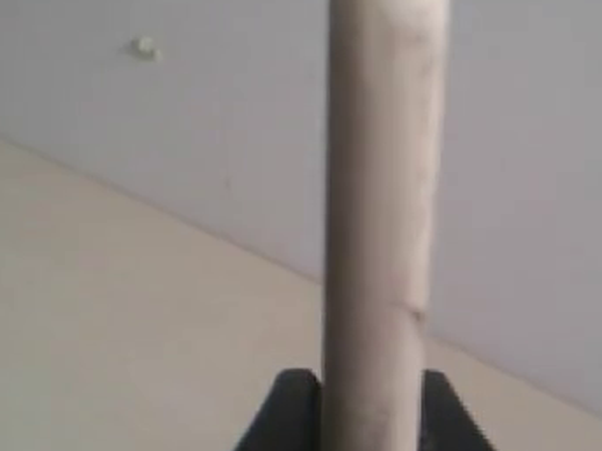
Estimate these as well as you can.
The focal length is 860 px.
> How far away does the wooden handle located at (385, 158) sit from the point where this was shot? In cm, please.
The wooden handle located at (385, 158) sits about 7.9 cm away.
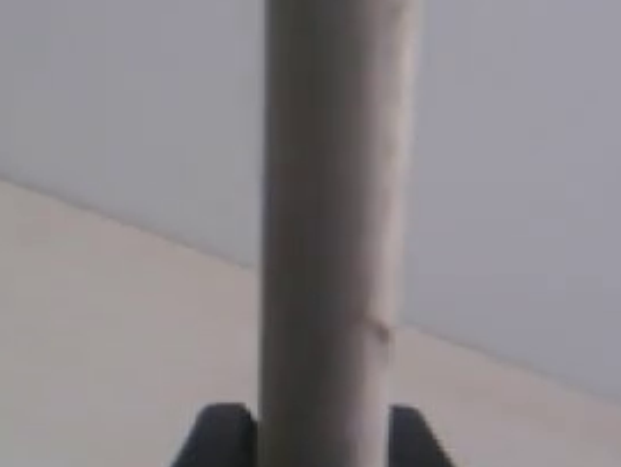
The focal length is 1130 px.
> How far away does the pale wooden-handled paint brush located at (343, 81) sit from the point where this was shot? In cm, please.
The pale wooden-handled paint brush located at (343, 81) sits about 7.5 cm away.
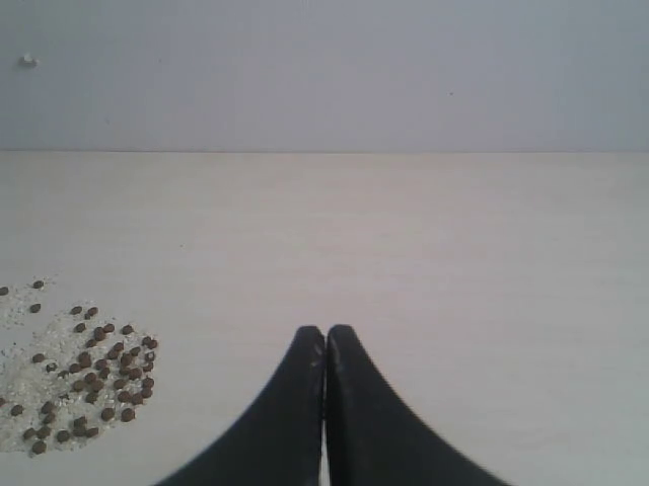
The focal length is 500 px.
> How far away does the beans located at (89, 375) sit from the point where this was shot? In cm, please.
The beans located at (89, 375) sits about 36.5 cm away.
